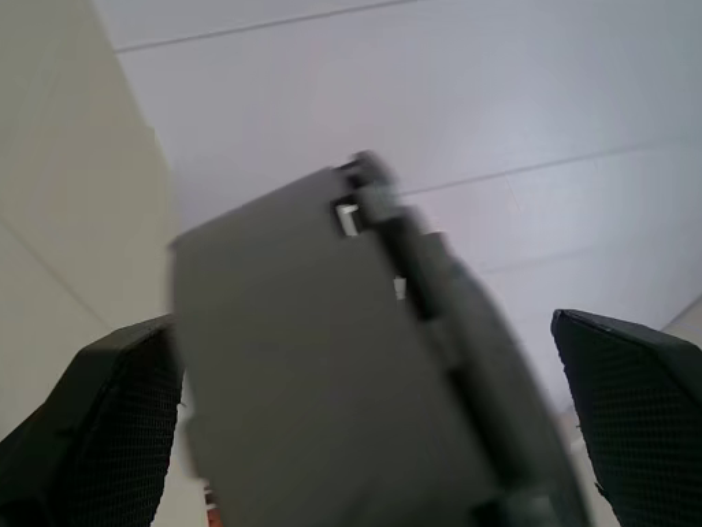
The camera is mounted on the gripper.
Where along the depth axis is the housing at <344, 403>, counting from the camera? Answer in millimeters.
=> 68 mm.
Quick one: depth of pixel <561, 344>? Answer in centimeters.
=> 10.4 cm.
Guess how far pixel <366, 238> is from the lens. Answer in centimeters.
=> 8.3 cm.
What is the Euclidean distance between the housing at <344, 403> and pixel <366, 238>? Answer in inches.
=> 1.0 in.
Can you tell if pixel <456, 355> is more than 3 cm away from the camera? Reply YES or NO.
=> YES.
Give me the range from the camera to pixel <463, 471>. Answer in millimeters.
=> 63 mm.
